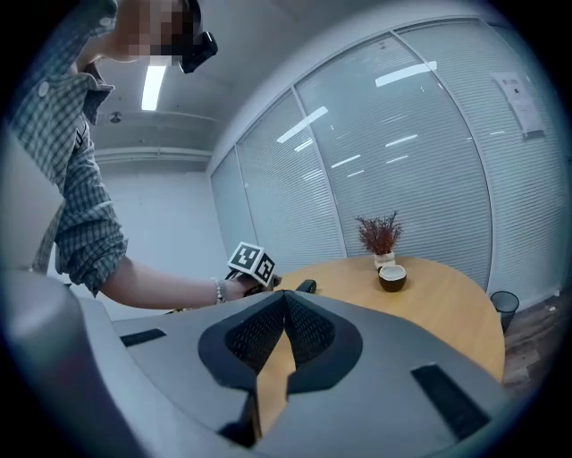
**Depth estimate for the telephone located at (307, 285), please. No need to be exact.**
0.5 m

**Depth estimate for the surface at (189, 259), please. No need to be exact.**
2.0 m

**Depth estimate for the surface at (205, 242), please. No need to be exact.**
2.2 m

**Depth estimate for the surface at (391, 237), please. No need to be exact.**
0.5 m

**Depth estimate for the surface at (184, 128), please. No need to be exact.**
1.8 m

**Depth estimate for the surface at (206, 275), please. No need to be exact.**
2.1 m

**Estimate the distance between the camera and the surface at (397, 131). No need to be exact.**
0.6 m

